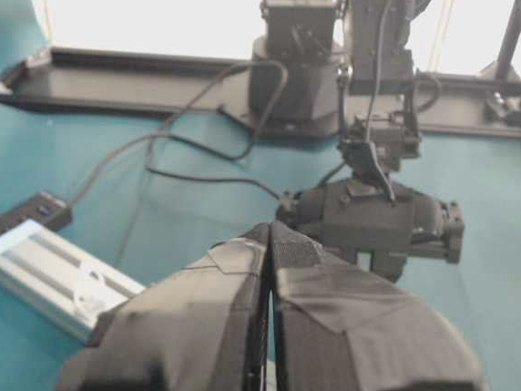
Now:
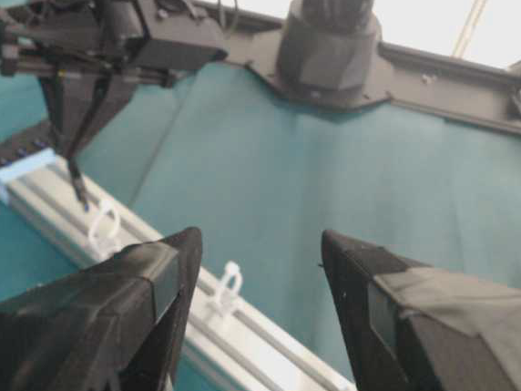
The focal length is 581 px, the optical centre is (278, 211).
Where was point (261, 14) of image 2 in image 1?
[229, 58]
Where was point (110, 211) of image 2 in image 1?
[92, 272]
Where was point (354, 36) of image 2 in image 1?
[318, 64]
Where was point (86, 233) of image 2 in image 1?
[72, 297]
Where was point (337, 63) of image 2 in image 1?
[307, 94]
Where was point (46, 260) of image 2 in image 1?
[36, 331]
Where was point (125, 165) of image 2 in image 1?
[107, 225]
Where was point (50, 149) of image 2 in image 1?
[32, 221]
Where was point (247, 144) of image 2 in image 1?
[228, 186]
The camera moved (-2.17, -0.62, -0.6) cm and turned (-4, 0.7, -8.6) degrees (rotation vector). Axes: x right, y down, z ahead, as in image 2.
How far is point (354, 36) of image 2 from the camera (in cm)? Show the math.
Same point in image 1: (318, 64)
Lens distortion: small
Without the rotation = (318, 64) rotated by (4, -0.7, 8.6) degrees = (337, 28)
Disparity in x = 337 - 354 = -17 px
Pixels from centre = 337 - 278 = 59 px
Depth = (focal length × move right - pixels from centre × move ahead) / disparity = (581 × (-2.17) - 59 × (-0.6)) / (-17) = (-1260.77 - (-35.4)) / (-17) = -1225.37 / (-17) = 72.1 cm
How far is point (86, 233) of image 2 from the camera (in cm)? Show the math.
Same point in image 1: (72, 297)
Lens distortion: small
Without the rotation = (72, 297) rotated by (4, -0.7, 8.6) degrees = (58, 224)
Disparity in x = 58 - 86 = -28 px
Pixels from centre = 58 - 278 = -220 px
Depth = (focal length × move right - pixels from centre × move ahead) / disparity = (581 × (-2.17) - (-220) × (-0.6)) / (-28) = (-1260.77 - 132) / (-28) = -1392.77 / (-28) = 49.7 cm
